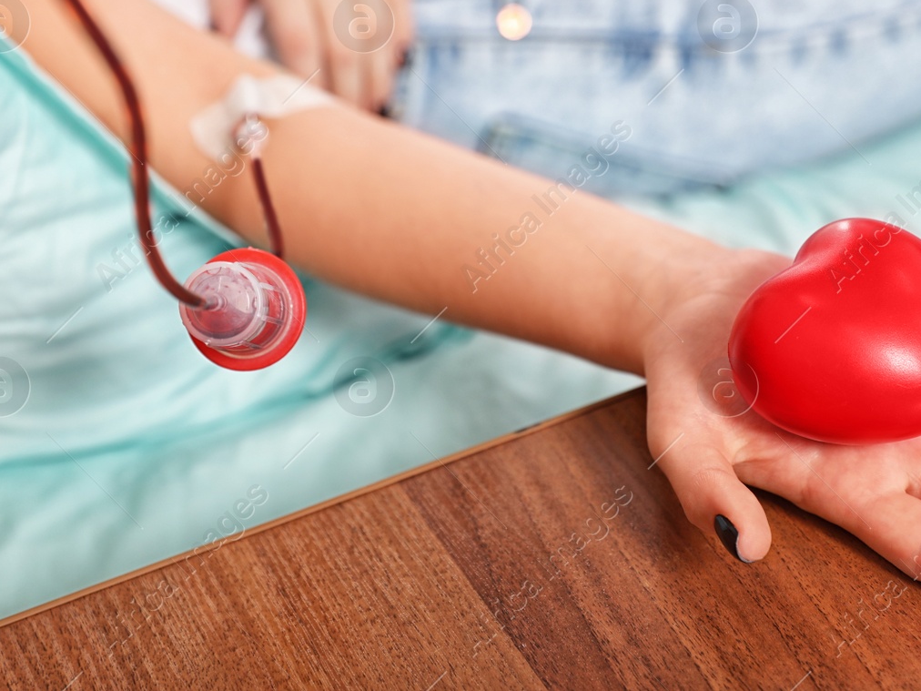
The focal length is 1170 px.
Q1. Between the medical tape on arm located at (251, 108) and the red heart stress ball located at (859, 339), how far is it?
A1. 28.6 centimetres

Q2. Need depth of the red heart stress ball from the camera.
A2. 36.3 centimetres

